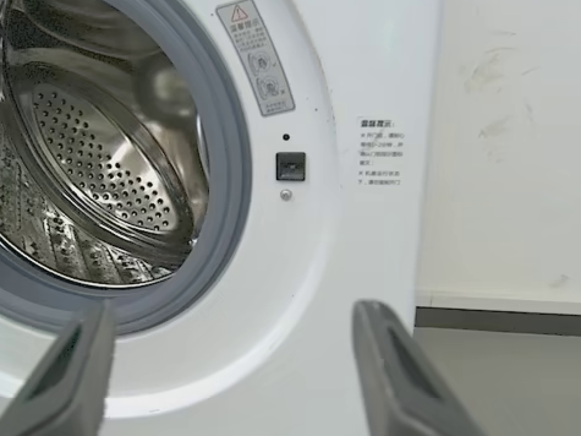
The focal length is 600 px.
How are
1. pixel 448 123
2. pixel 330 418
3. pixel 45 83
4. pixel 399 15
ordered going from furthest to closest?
pixel 448 123 → pixel 45 83 → pixel 330 418 → pixel 399 15

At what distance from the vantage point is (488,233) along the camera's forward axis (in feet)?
3.500

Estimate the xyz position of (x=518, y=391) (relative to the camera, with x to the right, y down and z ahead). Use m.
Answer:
(0.357, 0.274, 0.973)

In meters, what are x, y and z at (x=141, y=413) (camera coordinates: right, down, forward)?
(-0.143, 0.185, 0.548)

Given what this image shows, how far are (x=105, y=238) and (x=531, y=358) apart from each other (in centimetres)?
74.0

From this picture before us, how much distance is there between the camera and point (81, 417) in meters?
0.083

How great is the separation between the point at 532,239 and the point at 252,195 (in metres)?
0.731

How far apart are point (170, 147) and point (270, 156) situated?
439 mm

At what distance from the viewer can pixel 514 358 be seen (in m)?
1.057

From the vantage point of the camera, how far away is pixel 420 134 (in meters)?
0.424

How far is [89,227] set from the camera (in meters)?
0.897

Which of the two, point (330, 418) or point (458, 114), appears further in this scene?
point (458, 114)

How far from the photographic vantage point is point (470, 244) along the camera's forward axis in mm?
1076

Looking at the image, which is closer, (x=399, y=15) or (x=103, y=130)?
(x=399, y=15)

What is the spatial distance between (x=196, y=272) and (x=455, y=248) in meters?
0.685

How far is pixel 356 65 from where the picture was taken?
0.414m

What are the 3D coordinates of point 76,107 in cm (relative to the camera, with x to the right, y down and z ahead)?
(-31.3, -16.2, 86.6)

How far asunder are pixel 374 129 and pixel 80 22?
556 mm

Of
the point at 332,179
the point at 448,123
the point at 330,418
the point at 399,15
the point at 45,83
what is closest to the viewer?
the point at 399,15

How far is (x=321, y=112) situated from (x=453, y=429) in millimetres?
378

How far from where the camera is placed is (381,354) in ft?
0.307

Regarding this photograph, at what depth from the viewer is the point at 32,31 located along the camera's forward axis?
2.764 feet

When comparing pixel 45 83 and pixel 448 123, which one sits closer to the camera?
pixel 45 83
